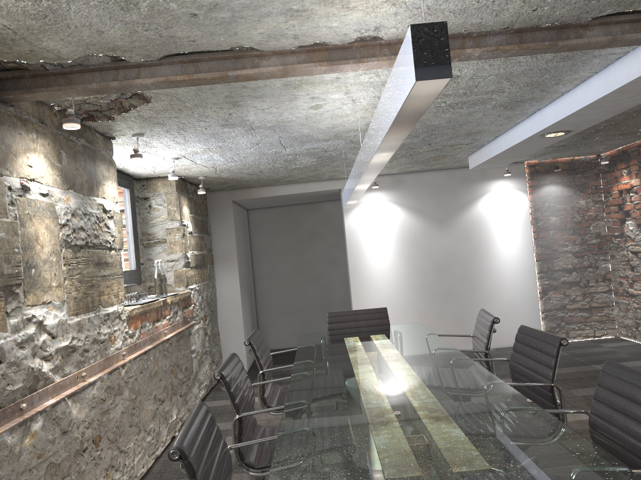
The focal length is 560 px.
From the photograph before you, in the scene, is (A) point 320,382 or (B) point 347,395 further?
(A) point 320,382

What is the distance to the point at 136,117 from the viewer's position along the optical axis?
10.1ft

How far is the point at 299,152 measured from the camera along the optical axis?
4.60m

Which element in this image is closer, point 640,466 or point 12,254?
point 640,466

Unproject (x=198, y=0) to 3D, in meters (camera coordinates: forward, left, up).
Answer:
(1.77, 0.39, 0.76)

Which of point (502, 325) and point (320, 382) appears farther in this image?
point (502, 325)

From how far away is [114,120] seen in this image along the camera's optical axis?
309 centimetres

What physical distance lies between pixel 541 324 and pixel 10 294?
5766 mm

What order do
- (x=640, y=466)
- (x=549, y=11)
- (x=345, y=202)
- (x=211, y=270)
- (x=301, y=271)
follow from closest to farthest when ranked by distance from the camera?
(x=640, y=466), (x=549, y=11), (x=345, y=202), (x=211, y=270), (x=301, y=271)

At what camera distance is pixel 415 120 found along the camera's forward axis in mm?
1425

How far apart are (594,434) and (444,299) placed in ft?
15.0

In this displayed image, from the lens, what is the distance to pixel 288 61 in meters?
2.29

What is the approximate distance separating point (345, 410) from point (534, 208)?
5.00 m

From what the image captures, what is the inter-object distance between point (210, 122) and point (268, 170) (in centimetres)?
207

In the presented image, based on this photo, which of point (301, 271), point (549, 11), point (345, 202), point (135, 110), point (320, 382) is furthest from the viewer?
point (301, 271)

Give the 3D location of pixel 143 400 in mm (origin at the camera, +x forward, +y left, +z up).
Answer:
(3646, 1165, -1059)

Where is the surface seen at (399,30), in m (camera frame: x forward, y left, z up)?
(2.18, -0.31, 0.82)

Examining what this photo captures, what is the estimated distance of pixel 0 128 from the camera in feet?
7.38

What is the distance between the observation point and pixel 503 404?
6.53 ft

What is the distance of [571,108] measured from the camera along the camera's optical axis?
11.1 ft

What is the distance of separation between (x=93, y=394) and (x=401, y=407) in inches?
67.5

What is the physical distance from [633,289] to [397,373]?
2885 mm

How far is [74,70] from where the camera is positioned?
7.43 feet
